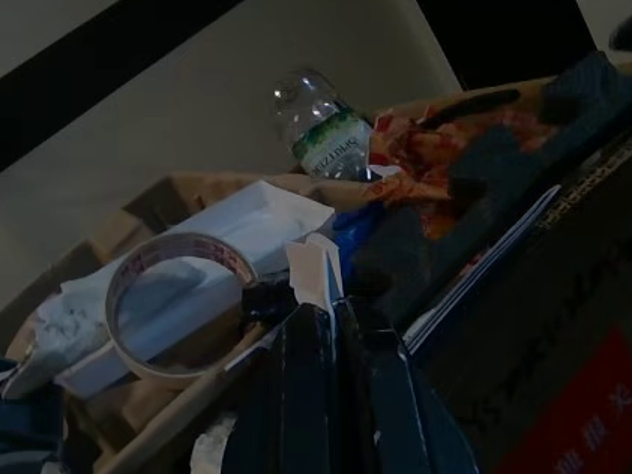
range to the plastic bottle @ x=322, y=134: 49.1 centimeters.
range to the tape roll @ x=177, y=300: 32.2 centimeters.
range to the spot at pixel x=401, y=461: 6.9 centimeters.
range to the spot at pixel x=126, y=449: 24.0 centimeters.
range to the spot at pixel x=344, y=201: 38.4 centimeters.
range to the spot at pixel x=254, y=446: 7.3 centimeters.
